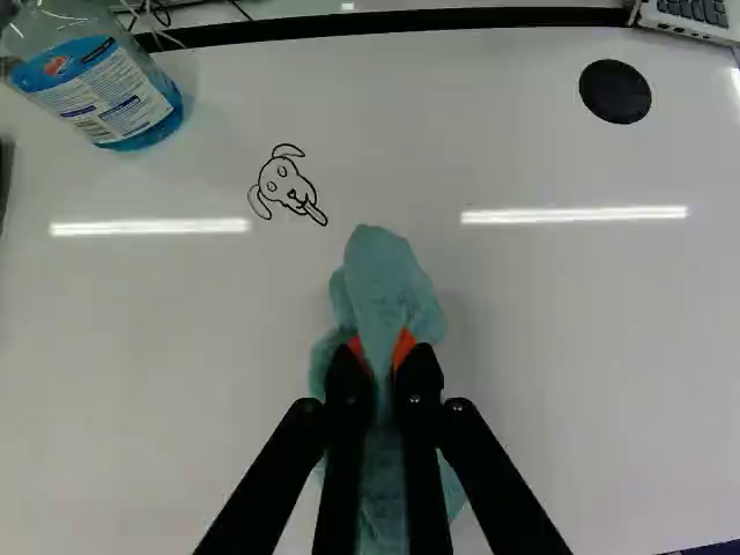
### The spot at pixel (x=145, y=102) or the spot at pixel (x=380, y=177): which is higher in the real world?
the spot at pixel (x=145, y=102)

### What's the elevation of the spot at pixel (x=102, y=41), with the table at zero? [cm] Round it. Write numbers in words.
ten centimetres

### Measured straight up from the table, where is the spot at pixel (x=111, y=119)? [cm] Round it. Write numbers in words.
five centimetres

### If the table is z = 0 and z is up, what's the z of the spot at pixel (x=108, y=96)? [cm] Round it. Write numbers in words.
seven centimetres

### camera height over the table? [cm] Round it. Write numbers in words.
twenty-nine centimetres

